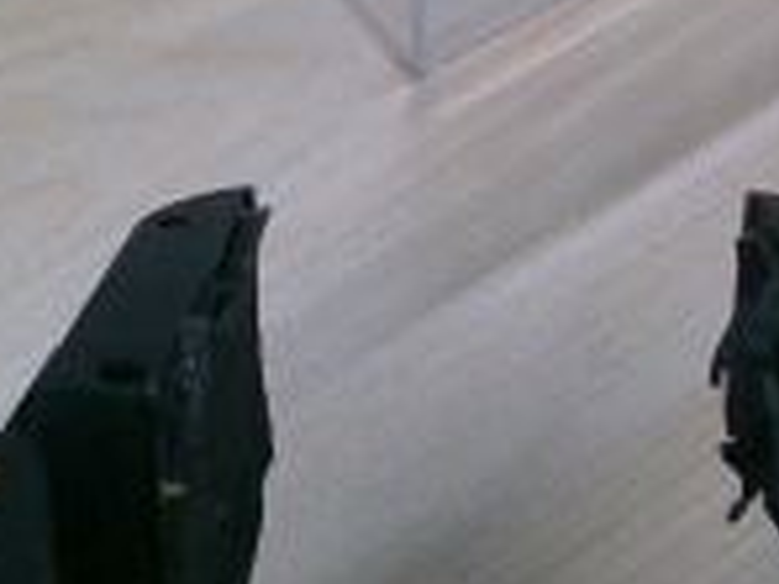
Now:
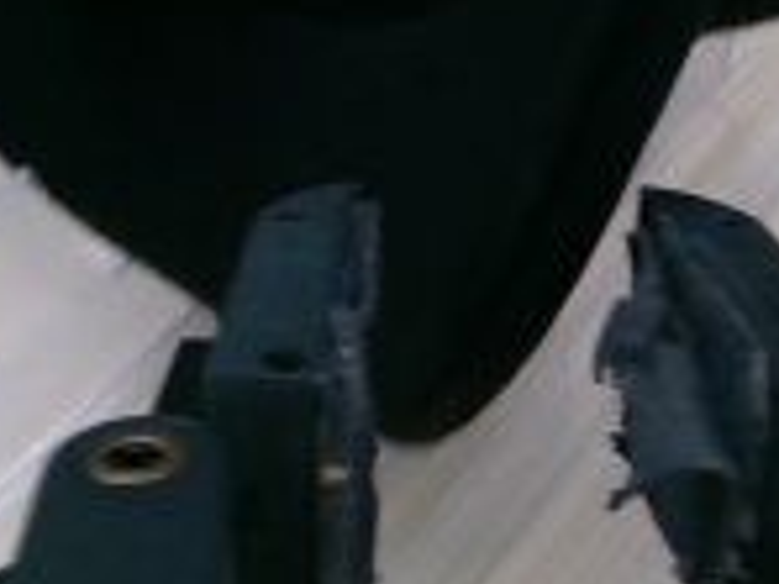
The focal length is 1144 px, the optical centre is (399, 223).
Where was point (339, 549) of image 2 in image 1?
on the gripper
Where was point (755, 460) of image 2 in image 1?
on the gripper
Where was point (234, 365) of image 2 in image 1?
on the gripper
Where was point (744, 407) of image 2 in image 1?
on the gripper
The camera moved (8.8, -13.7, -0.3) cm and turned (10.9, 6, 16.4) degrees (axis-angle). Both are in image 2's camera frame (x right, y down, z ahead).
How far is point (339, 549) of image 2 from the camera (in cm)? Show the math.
Same point in image 1: it moves with the camera, so can't triangulate
Depth by eye ≈ 7.9 cm
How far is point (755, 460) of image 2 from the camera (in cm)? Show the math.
Same point in image 1: it moves with the camera, so can't triangulate
Depth by eye ≈ 7.8 cm
